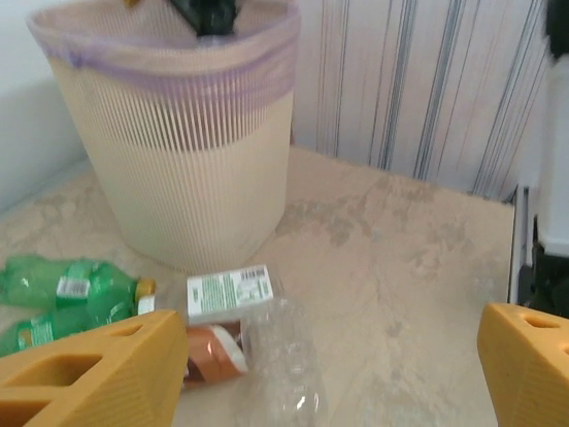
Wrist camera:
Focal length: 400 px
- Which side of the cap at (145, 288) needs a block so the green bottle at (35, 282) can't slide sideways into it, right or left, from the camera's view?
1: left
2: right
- 1
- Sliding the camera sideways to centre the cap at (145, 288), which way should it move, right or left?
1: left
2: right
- 1
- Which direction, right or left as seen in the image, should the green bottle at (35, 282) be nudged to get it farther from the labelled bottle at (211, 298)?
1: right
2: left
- 2
